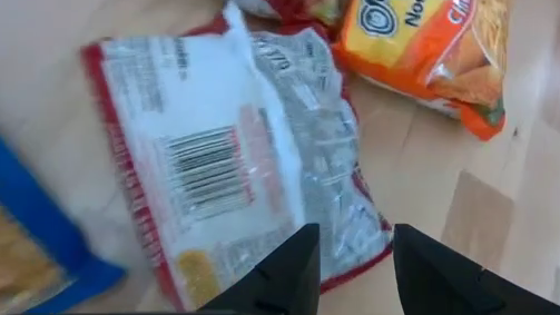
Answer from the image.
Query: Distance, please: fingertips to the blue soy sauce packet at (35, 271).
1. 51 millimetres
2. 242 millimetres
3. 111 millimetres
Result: 3
